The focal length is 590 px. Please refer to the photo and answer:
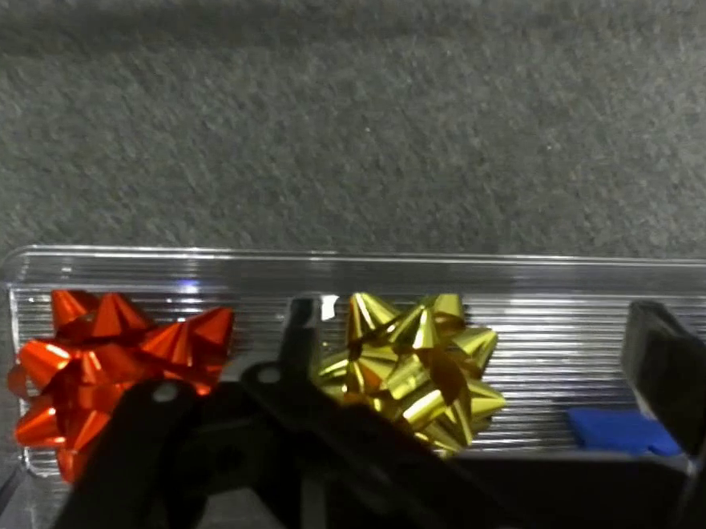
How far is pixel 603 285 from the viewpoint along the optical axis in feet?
0.695

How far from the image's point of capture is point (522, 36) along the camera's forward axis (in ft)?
0.620

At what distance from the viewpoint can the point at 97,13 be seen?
174 millimetres

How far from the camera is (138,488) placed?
0.281ft

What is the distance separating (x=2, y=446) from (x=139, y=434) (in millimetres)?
140

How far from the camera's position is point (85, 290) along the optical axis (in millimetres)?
184

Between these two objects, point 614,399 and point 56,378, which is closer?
point 56,378

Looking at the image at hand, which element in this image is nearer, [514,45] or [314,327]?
[314,327]

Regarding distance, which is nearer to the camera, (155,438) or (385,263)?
(155,438)

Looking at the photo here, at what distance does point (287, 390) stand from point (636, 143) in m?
0.159

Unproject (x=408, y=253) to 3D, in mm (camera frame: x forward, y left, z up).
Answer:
(204, -19, 4)

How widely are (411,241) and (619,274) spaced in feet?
0.257

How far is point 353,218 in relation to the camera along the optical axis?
199 mm

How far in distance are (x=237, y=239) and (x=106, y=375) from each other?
0.058 meters

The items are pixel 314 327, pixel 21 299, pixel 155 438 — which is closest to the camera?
pixel 155 438

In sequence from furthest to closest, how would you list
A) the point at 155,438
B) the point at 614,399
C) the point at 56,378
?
the point at 614,399, the point at 56,378, the point at 155,438

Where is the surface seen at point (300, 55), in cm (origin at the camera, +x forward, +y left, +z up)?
(18.4, 1.6, 6.5)

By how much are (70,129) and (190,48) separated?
1.75 inches

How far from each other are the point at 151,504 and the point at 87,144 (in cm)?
13.4

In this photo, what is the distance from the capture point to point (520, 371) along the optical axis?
21.5cm

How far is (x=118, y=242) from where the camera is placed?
0.630 ft

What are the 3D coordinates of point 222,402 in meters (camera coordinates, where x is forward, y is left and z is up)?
(0.115, 0.025, -0.027)

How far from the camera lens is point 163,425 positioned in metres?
0.100
